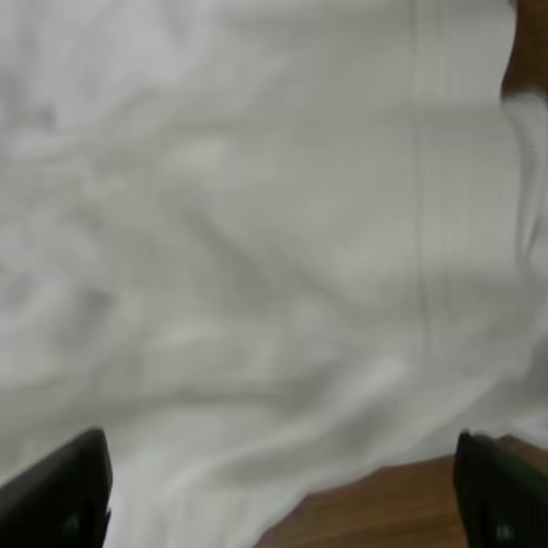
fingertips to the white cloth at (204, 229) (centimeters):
left: 2.9, then up: 1.8, then forward: 7.9
